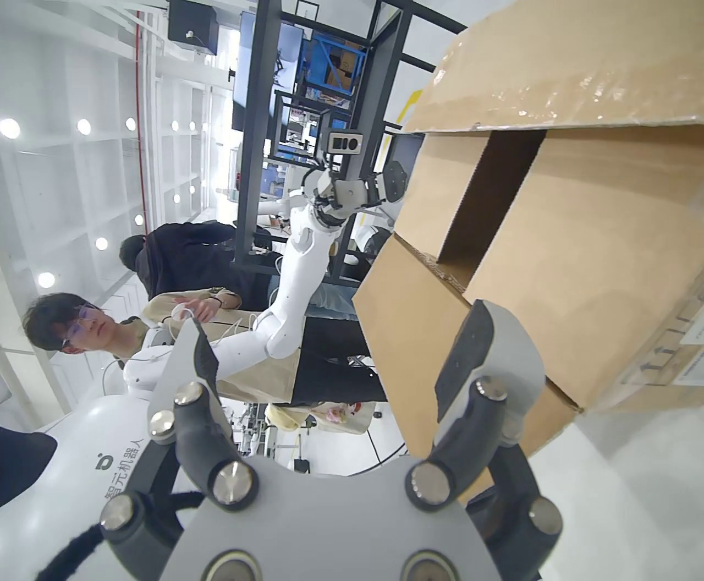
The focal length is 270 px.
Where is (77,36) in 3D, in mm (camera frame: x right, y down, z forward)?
(-2996, -3016, 2535)

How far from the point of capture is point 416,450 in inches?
8.28

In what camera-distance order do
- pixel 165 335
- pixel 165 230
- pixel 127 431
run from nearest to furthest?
pixel 127 431 < pixel 165 335 < pixel 165 230

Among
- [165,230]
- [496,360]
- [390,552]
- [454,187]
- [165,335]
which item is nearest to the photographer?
[390,552]

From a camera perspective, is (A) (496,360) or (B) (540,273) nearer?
(A) (496,360)

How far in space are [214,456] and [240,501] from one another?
0.014m

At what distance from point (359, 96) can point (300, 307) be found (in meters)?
0.747

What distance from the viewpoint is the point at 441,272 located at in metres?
0.257

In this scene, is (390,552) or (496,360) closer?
(390,552)

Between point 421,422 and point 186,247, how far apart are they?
1169mm

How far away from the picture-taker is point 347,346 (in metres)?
1.096

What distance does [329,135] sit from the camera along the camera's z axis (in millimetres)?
408

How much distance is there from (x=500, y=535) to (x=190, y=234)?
131.2 cm

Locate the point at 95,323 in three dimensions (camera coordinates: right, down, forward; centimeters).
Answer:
(-75.0, 8.0, 79.2)

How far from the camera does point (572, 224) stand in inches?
5.38

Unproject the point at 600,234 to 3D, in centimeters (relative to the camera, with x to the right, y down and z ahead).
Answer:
(13.1, -3.2, 12.3)

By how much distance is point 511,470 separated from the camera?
0.069 meters

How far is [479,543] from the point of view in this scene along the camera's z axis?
0.158 ft

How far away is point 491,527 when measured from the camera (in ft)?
0.212

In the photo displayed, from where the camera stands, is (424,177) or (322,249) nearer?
(424,177)

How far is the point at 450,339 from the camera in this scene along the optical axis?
207 millimetres

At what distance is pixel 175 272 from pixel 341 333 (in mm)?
716

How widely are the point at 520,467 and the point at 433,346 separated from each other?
15.7 cm
